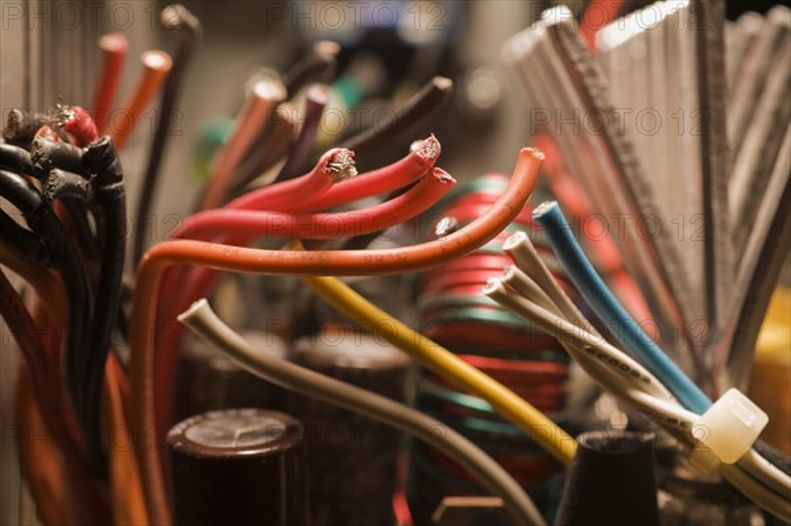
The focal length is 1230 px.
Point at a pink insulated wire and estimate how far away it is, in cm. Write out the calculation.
Pixel: (243, 137)
Endpoints: (205, 207), (273, 81)
Size in the image = √((273 − 205)² + (207 − 81)²) = 143 px
Real size ≈ 1.5 cm
Distance = focal length × real size ÷ size in the image = 1230 × 1.5 ÷ 143 = 12.9 cm
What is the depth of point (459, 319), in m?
0.124
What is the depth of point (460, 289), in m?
0.126
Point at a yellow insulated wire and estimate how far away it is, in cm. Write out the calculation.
Pixel: (447, 367)
Endpoints: (307, 277), (574, 451)
Size in the image = √((574 − 307)² + (451 − 277)²) = 319 px
Real size ≈ 2.8 cm
Distance = focal length × real size ÷ size in the image = 1230 × 2.8 ÷ 319 = 10.8 cm
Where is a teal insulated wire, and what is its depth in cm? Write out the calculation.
Pixel: (615, 310)
Endpoints: (535, 210), (699, 413)
Size in the image = √((699 − 535)² + (413 − 210)²) = 261 px
Real size ≈ 2.2 cm
Distance = focal length × real size ÷ size in the image = 1230 × 2.2 ÷ 261 = 10.4 cm
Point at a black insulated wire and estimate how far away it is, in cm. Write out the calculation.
Pixel: (110, 259)
Endpoints: (96, 417), (110, 140)
Size in the image = √((110 − 96)² + (417 − 140)²) = 277 px
Real size ≈ 2.3 cm
Distance = focal length × real size ÷ size in the image = 1230 × 2.3 ÷ 277 = 10.2 cm
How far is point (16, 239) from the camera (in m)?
0.099
